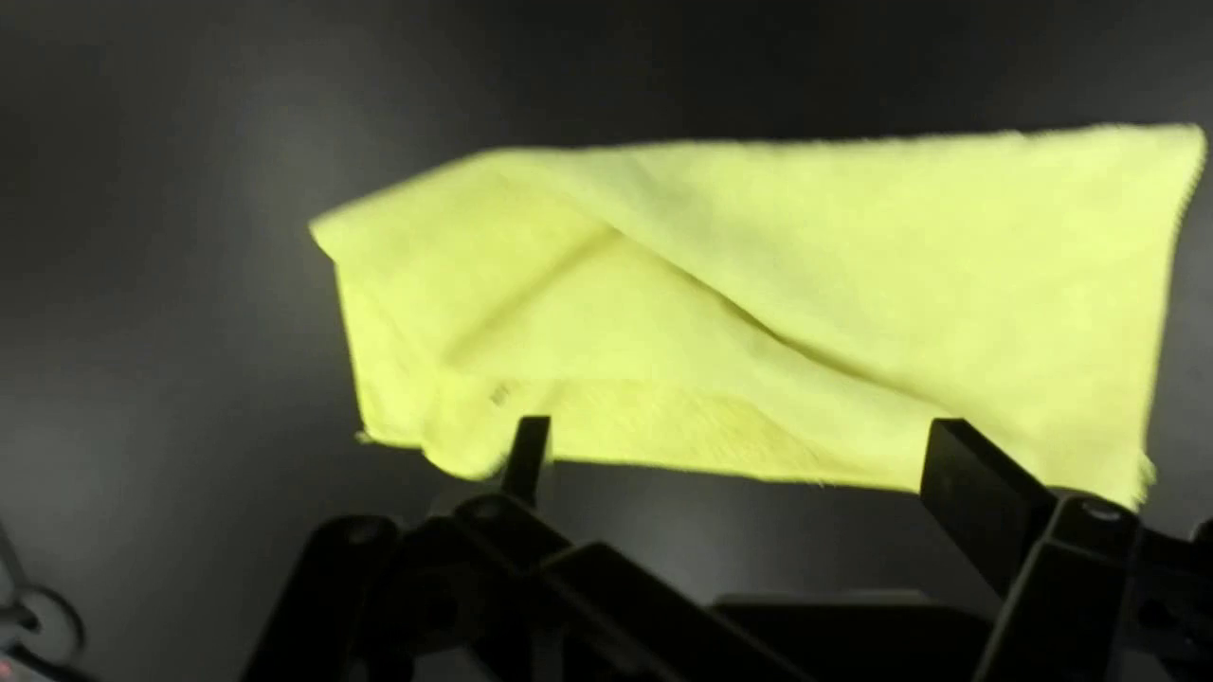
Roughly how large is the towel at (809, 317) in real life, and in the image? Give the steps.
Real size ≈ 36.9 cm
Edges: (343, 317), (1165, 317)
Apparent size = 1165 - 343 = 822 px
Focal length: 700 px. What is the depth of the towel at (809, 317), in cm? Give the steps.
Distance = focal length × real size / apparent size = 700 × 36.9 / 822 = 31.4 cm
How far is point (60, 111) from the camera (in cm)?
37.8
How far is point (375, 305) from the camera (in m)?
0.35
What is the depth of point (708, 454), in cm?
33.5
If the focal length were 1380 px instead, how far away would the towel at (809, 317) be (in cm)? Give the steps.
Distance = focal length × real size / apparent size = 1380 × 36.9 / 822 = 61.9 cm
